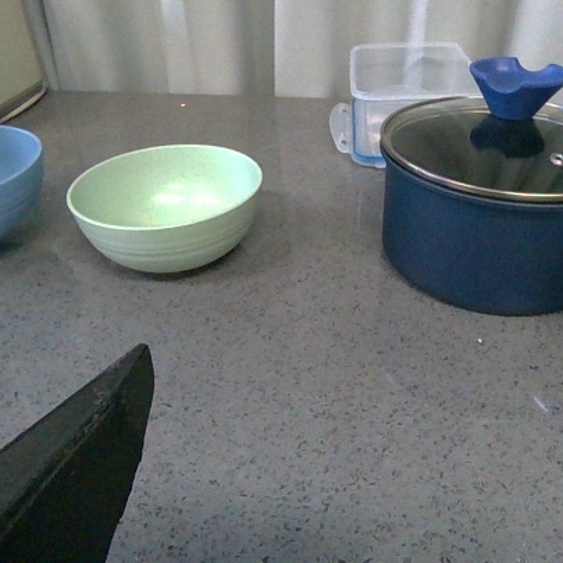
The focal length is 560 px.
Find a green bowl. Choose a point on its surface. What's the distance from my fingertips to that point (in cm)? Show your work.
Where the fingertips would meet: pixel (367, 360), depth ≈ 10.0 cm
Green bowl: pixel (164, 205), depth ≈ 44.0 cm
Ahead = object depth - fingertip depth = 44.0 - 10.0 = 34.0 cm
Right of the fingertips ≈ -13.5 cm
Down from the fingertips ≈ -4.7 cm
Total distance = sqrt(ahead^2 + right^2 + down^2) = sqrt(34.0^2 + (-13.5)^2 + (-4.7)^2) = 36.9 cm
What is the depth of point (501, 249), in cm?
31.5
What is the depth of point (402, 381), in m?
0.299
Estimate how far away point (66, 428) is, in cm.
7.5
